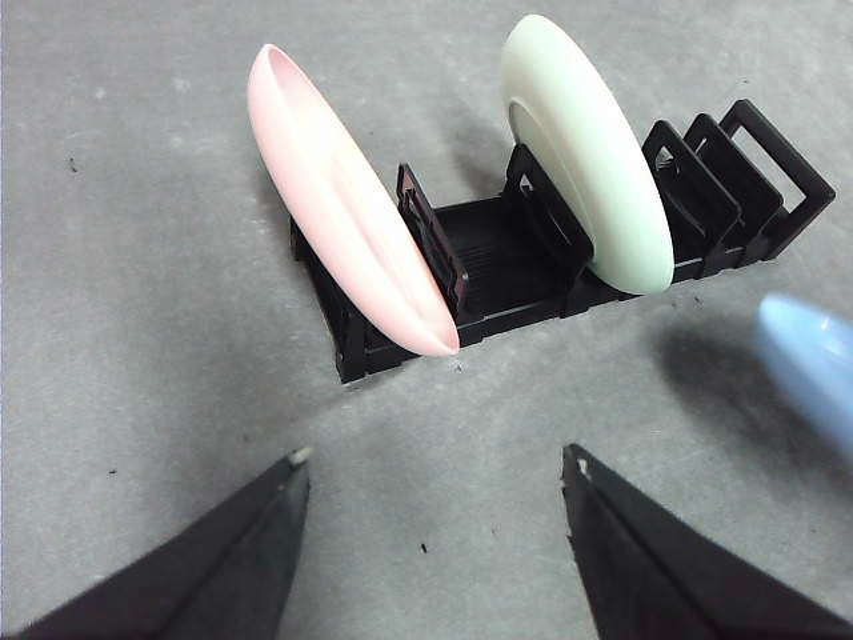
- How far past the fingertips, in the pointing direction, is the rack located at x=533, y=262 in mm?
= 350
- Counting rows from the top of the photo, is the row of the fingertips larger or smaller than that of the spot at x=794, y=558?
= smaller
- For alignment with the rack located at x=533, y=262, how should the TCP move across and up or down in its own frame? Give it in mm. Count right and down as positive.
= (74, 50)
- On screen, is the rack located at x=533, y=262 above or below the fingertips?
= above
